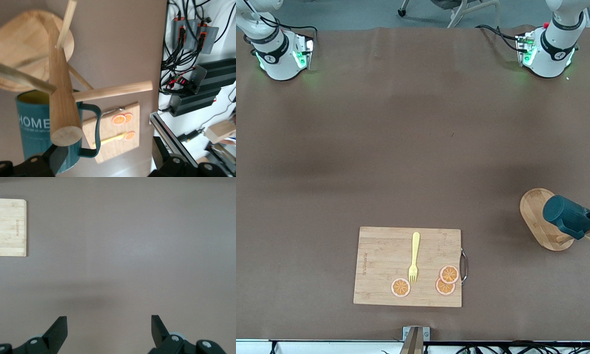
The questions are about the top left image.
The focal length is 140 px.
From the cup @ (34, 129), how far is the thick post @ (61, 100)? In mm, please. Number only.
60
Would the cup @ (34, 129) be farther from the viewpoint than the thick post @ (61, 100)? Write 1 for yes and 0 for no.
1
Where along the depth axis is the surface at (51, 24), counting from the camera? In mm, please. Number only.
305
The surface at (142, 63) vs the surface at (195, 154): is the first one nearer the camera? Write 1 for yes and 0 for no.
1
how far away is the surface at (83, 104) from the camera in this shot
In mm, please. Number only.
184
How far apart are the surface at (83, 104) and the surface at (142, 63) in real space, point to point? In mm, please. Number only.
332
